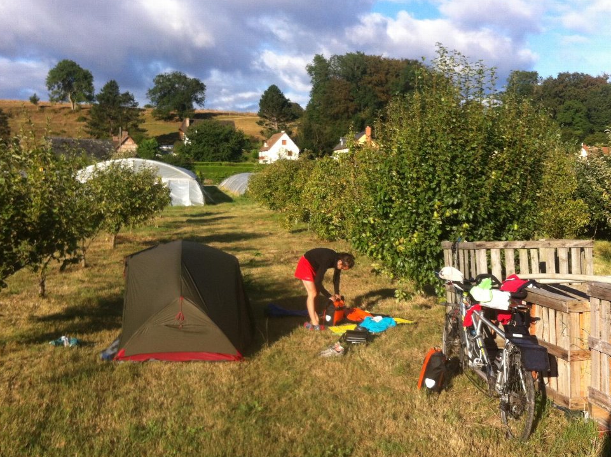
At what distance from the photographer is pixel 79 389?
19.0 ft

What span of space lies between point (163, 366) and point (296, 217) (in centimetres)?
1486

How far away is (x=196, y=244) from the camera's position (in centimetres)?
806

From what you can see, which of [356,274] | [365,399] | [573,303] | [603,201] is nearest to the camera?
[573,303]

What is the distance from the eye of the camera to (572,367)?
4.86 m

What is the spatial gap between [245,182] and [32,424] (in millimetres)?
44672

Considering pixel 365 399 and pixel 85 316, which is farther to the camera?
pixel 85 316

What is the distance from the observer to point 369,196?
8.97 meters

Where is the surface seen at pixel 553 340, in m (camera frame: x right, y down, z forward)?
(2.38, 1.08, 5.12)

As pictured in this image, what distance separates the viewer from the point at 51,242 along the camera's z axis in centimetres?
753

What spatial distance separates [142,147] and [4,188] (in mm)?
65474

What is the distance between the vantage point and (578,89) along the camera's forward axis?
130 feet

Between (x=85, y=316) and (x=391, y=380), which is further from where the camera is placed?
(x=85, y=316)

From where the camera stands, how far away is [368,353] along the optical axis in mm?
7177

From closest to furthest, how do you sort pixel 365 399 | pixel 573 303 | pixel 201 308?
pixel 573 303, pixel 365 399, pixel 201 308

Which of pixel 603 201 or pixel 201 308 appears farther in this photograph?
pixel 603 201

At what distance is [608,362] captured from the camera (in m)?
4.47

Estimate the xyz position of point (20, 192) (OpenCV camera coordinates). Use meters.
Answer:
(-3.73, -0.47, 6.86)

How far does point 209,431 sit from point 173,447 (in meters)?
0.42

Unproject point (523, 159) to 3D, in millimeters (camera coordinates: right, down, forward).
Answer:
(3379, -1070, 8226)

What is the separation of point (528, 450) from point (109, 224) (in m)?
14.1

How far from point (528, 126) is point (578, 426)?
536cm

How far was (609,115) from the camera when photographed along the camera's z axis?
103 ft
